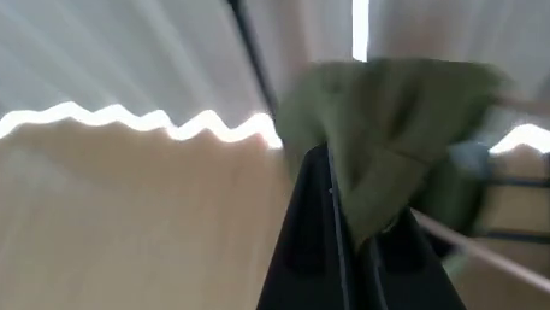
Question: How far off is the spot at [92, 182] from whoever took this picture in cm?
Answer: 132.8 centimeters, roughly.

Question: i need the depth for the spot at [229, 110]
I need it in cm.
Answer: About 119.9 centimeters.

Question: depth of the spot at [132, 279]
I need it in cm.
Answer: Depth: 115.9 centimeters.

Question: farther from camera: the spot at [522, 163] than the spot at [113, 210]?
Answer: no

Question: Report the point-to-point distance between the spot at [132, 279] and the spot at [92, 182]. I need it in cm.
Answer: About 36.8 centimeters, straight-line.

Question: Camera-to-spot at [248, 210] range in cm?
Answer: It's about 116.9 centimeters away.

